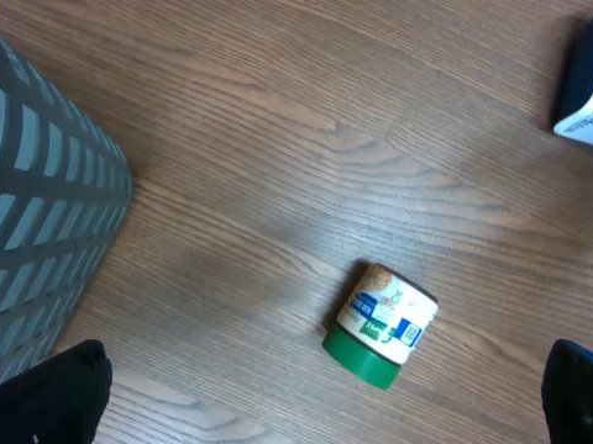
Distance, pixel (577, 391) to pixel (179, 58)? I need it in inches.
14.9 in
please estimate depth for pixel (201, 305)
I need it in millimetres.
363 mm
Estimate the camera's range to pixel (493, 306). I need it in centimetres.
38.1 cm
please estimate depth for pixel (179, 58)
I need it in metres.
0.366 m
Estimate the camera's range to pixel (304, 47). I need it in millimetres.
373 mm
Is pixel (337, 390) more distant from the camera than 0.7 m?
no
